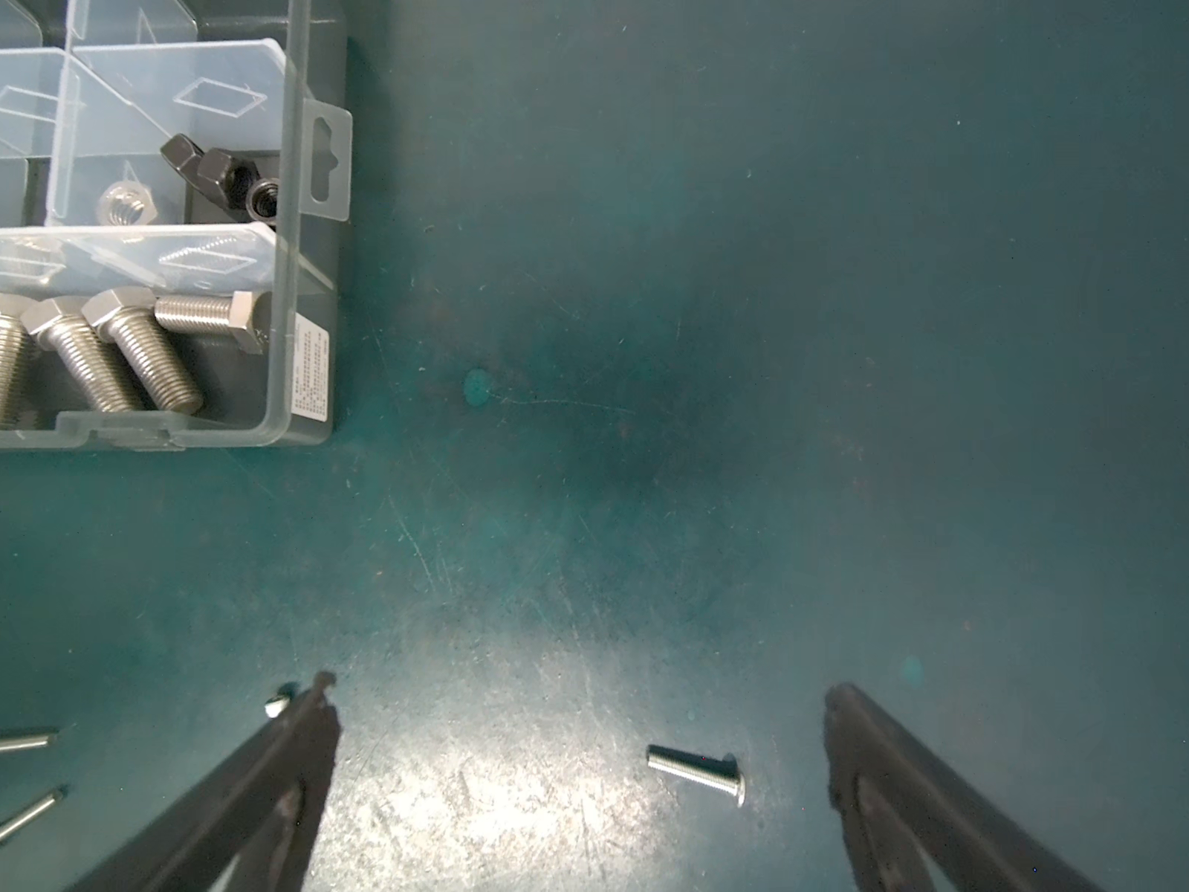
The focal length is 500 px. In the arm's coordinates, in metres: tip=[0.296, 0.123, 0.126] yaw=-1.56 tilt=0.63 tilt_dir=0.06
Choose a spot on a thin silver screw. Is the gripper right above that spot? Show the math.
Thin silver screw: pixel (677, 766)
Where the gripper would land: (581, 606)
Gap right in the image ≈ 0.037 m
Gap up in the image ≈ -0.057 m
Image right, in the arm's axes = (cos(yaw), sin(yaw)) = (cos(-1.56), sin(-1.56)) = (0.011, -1.000)
Image up, in the arm's axes = (-sin(yaw), cos(yaw)) = (1.000, 0.011)
Move = gap right · image right + gap up · image up = 0.037 · (0.011, -1.000) + (-0.057) · (1.000, 0.011) = (-0.057, -0.038) m
Goal = tip + move = (0.296, 0.123) + (-0.057, -0.038) = (0.239, 0.085) m
Distance to move = √((-0.057)² + (-0.038)²) = 0.069 m
Lined up (within 0.02 m)? 0.069 ≥ 0.02, so no
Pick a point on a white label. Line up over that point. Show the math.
White label: pixel (310, 339)
Where the gripper would land: (581, 606)
Gap right in the image ≈ -0.103 m
Gap up in the image ≈ 0.099 m
Image right, in the arm's axes = (cos(yaw), sin(yaw)) = (cos(-1.56), sin(-1.56)) = (0.011, -1.000)
Image up, in the arm's axes = (-sin(yaw), cos(yaw)) = (1.000, 0.011)
Move = gap right · image right + gap up · image up = -0.103 · (0.011, -1.000) + 0.099 · (1.000, 0.011) = (0.098, 0.104) m
Goal = tip + move = (0.296, 0.123) + (0.098, 0.104) = (0.394, 0.227) m
Distance to move = √(0.098² + 0.104²) = 0.143 m
Lined up already (within 0.02 m)? 0.143 ≥ 0.02, so no
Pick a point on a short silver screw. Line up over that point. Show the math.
Short silver screw: pixel (122, 308)
Where the gripper would land: (581, 606)
Gap right in the image ≈ -0.182 m
Gap up in the image ≈ 0.113 m
Image right, in the arm's axes = (cos(yaw), sin(yaw)) = (cos(-1.56), sin(-1.56)) = (0.011, -1.000)
Image up, in the arm's axes = (-sin(yaw), cos(yaw)) = (1.000, 0.011)
Move = gap right · image right + gap up · image up = -0.182 · (0.011, -1.000) + 0.113 · (1.000, 0.011) = (0.111, 0.183) m
Goal = tip + move = (0.296, 0.123) + (0.111, 0.183) = (0.407, 0.306) m
Distance to move = √(0.111² + 0.183²) = 0.214 m
Lined up already (within 0.02 m)? 0.214 ≥ 0.02, so no
